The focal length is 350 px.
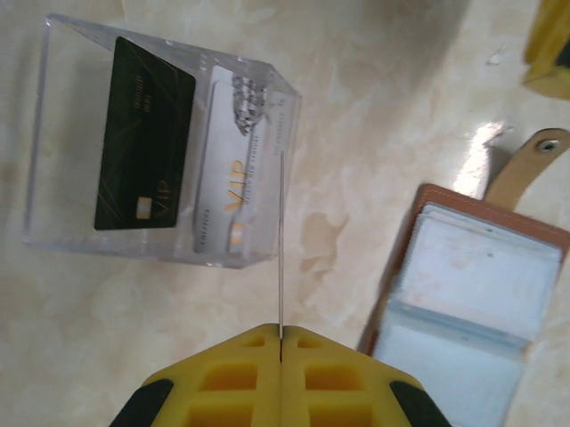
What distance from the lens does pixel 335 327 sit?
22.8cm

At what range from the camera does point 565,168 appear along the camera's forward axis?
0.739 feet

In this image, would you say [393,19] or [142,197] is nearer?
[142,197]

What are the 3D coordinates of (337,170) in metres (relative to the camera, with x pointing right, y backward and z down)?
(0.036, -0.220, -0.029)

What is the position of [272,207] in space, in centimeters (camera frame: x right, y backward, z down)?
(-0.4, -22.1, -0.6)

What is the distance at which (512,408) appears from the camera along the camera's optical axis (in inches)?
9.32

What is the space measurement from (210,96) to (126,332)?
15.7 centimetres

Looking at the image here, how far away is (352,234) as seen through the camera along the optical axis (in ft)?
0.735

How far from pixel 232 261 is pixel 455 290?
0.139 m

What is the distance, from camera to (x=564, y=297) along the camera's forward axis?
0.760 ft

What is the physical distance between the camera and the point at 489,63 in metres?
0.218

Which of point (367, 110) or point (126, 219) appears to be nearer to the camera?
point (126, 219)

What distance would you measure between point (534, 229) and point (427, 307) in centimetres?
8.7

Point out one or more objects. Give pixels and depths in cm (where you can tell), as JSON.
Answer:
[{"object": "clear tray", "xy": [40, 133]}, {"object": "pale VIP card", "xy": [236, 151], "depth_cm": 18.4}, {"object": "dark card", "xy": [147, 133], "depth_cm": 16.8}]

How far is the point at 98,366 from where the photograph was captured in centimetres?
22.5

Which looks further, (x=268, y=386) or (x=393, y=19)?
(x=393, y=19)

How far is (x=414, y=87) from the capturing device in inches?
8.58

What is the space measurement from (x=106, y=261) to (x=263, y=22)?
177 millimetres
